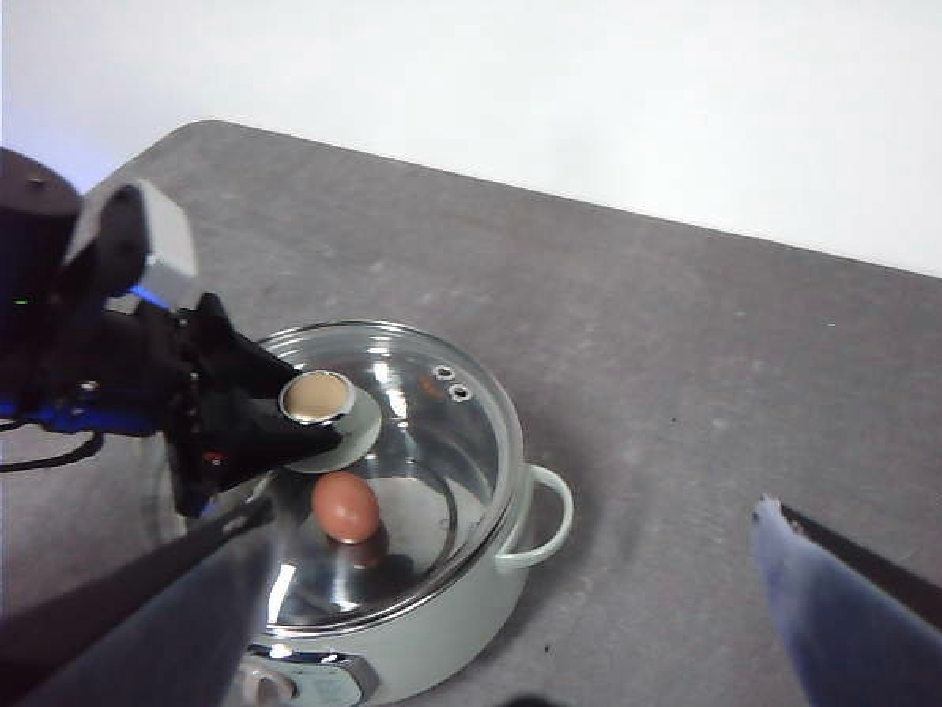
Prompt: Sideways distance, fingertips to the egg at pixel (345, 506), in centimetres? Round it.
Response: About 11 cm to the left, I think.

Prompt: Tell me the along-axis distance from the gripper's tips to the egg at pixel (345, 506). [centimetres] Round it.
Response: Around 29 cm forward.

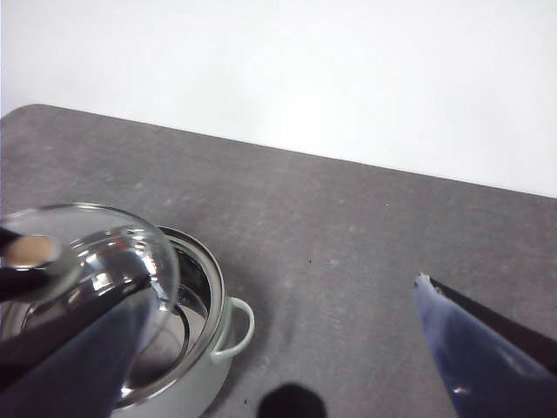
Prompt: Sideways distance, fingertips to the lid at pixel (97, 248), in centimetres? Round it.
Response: About 22 cm to the left, I think.

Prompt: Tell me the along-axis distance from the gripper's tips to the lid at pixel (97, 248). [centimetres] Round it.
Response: Around 29 cm forward.

